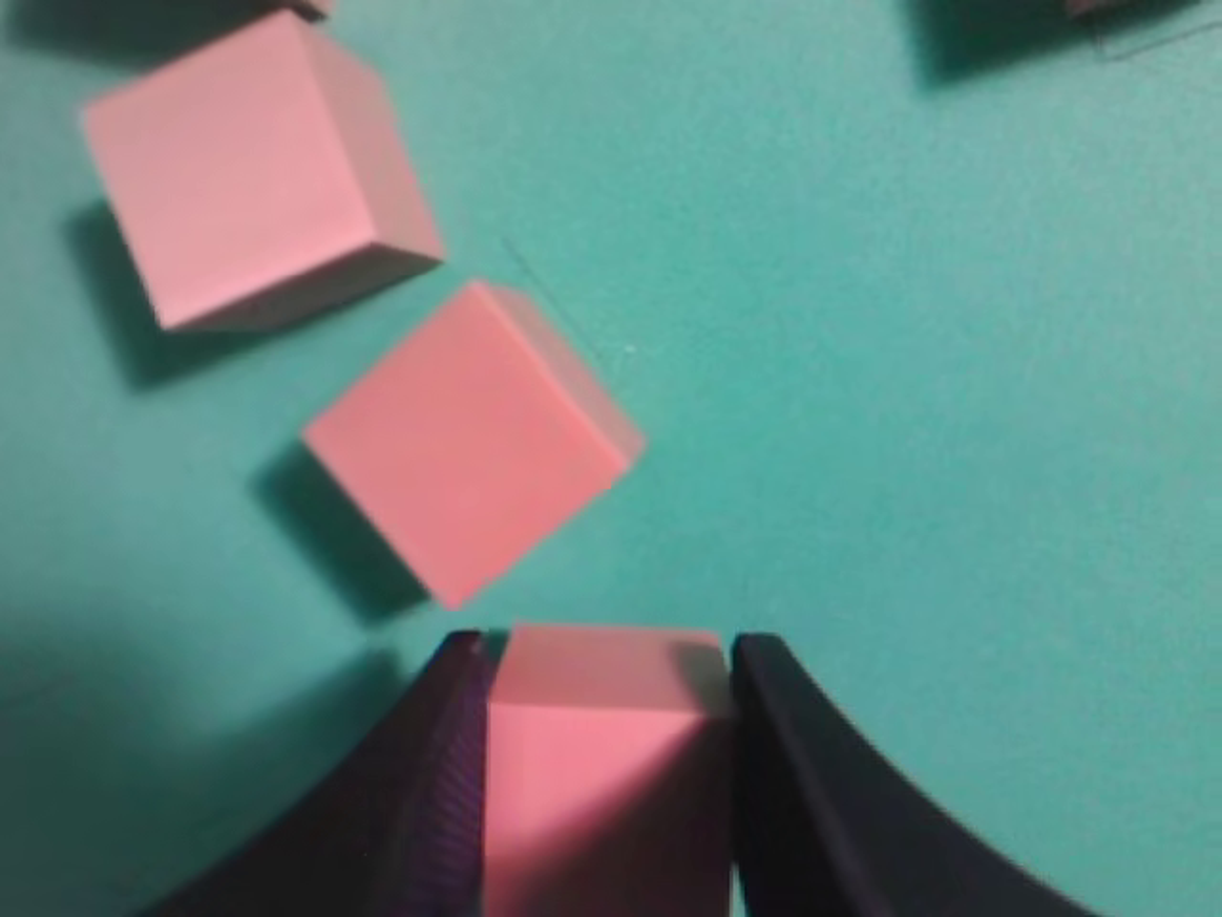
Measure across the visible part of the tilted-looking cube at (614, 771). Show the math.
Physical size: about 2.7 cm
Edge pixels: (487, 771), (730, 771)
Size in pixels = 730 - 487 = 243 px
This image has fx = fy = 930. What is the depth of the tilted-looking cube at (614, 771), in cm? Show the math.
Distance = focal length * physical size / size in pixels = 930 * 2.7 / 243 = 10.3 cm
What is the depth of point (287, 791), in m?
0.161
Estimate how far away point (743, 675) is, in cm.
10.5
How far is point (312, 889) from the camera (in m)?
0.066
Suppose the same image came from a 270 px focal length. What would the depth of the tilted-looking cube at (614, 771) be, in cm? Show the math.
Distance = focal length * physical size / size in pixels = 270 * 2.7 / 243 = 3.0 cm
